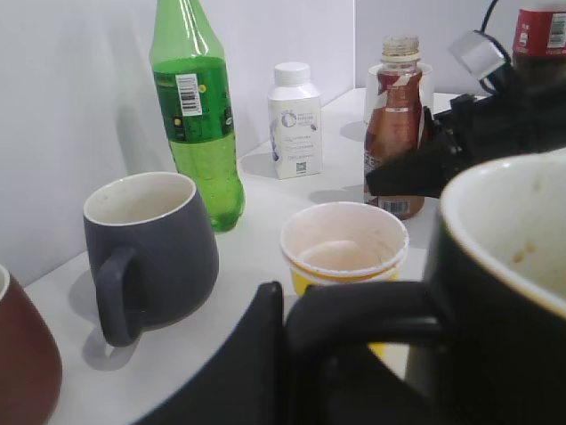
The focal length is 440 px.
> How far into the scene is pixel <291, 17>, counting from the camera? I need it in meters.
Somewhere near 0.604 meters.
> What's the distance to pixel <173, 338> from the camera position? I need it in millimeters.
Somewhere near 299 millimeters.
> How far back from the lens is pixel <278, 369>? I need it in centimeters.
Somewhere near 8.5 centimeters.
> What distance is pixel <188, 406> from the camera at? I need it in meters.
Estimated at 0.067 meters.
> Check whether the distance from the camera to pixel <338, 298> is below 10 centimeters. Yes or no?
yes
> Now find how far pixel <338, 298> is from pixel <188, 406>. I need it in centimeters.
roughly 3.1 centimeters
